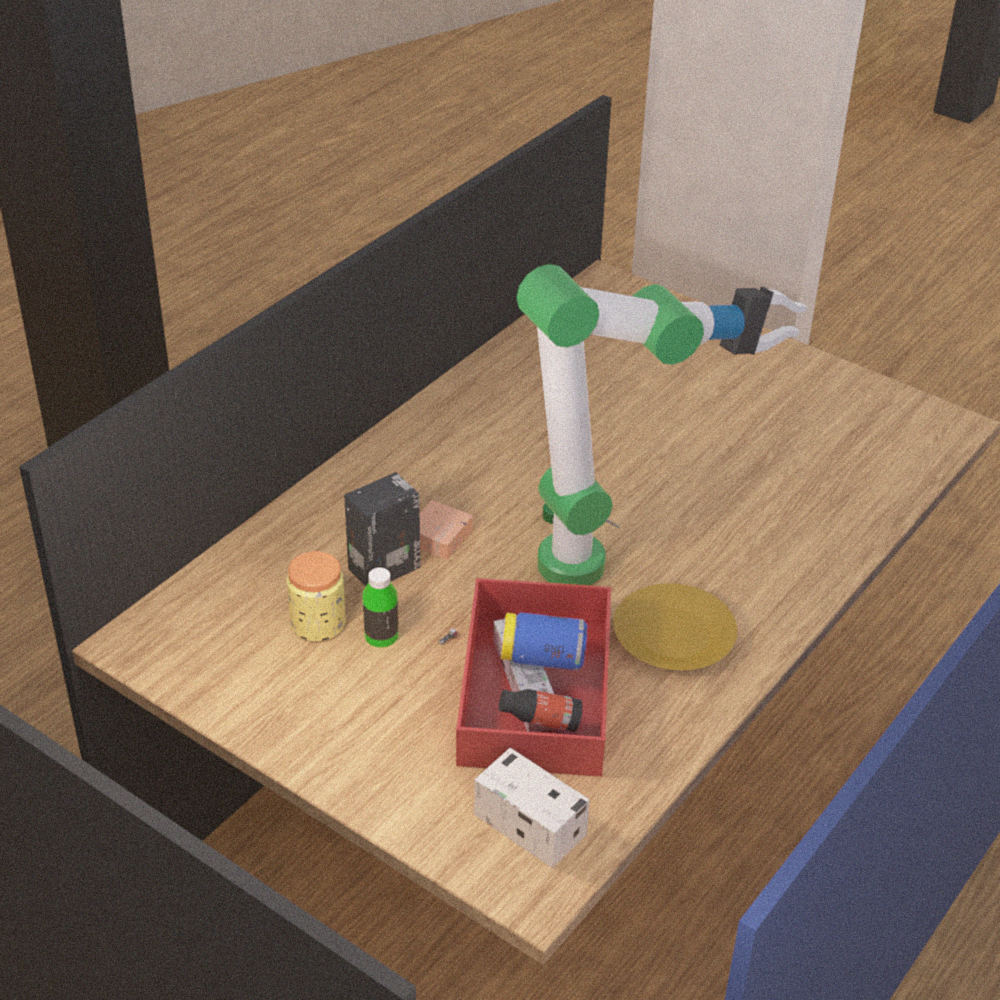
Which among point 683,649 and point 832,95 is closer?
point 683,649

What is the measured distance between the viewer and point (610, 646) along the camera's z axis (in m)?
2.477

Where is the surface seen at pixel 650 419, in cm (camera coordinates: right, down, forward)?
(26.1, -13.9, 290.3)

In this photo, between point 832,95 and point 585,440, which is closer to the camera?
point 585,440

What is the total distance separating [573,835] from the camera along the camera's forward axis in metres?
2.173

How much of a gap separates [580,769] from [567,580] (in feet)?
1.210

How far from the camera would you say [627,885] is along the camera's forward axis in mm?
2912

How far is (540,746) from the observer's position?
7.399 ft

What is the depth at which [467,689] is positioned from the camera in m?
2.362

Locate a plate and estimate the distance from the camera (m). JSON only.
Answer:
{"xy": [675, 626], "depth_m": 2.506}

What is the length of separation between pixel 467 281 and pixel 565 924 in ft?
4.079

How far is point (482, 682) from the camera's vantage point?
2.412m

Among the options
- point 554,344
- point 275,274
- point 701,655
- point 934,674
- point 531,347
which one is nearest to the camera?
point 934,674

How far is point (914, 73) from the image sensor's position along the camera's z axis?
5.359 meters

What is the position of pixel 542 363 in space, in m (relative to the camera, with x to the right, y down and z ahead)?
(0.059, -0.189, 2.322)

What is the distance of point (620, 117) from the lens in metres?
5.091

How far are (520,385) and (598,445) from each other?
0.700ft

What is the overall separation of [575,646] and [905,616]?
1.323 metres
